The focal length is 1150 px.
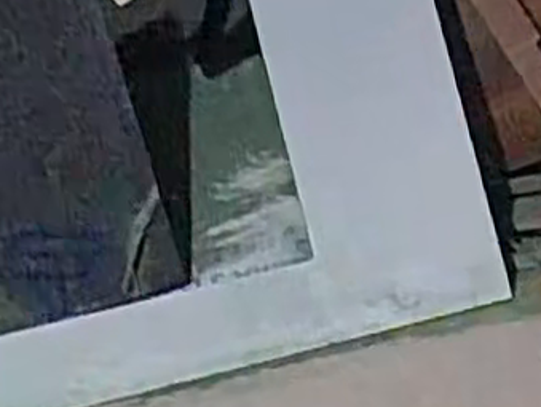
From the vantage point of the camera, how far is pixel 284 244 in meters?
1.297

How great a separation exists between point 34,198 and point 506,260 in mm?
528

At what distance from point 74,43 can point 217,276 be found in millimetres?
287

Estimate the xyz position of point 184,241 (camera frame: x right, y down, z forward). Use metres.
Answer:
(-0.093, 0.041, 1.242)

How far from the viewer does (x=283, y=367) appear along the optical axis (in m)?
1.182

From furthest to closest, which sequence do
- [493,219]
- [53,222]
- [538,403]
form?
[493,219], [53,222], [538,403]

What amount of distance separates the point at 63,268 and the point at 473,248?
1.507 ft

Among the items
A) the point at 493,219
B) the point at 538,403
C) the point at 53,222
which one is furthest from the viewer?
the point at 493,219

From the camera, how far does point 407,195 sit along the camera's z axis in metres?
1.305

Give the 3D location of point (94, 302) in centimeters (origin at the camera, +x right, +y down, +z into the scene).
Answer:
(-18.4, 10.4, 121.2)

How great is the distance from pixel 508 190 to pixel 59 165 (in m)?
0.516

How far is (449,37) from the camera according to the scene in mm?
1246

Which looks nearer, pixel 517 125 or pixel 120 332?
pixel 120 332

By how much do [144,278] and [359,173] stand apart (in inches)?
10.58

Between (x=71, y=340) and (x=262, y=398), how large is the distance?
0.200 metres

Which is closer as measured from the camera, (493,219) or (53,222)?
(53,222)

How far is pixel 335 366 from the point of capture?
1.183 metres

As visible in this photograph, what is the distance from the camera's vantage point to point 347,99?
4.239 ft

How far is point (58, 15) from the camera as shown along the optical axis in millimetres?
1182

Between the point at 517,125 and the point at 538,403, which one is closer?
the point at 538,403

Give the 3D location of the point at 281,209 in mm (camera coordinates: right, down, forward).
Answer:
(13, 7, 1310)

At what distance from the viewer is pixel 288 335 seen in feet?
3.856

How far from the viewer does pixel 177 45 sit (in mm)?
1294
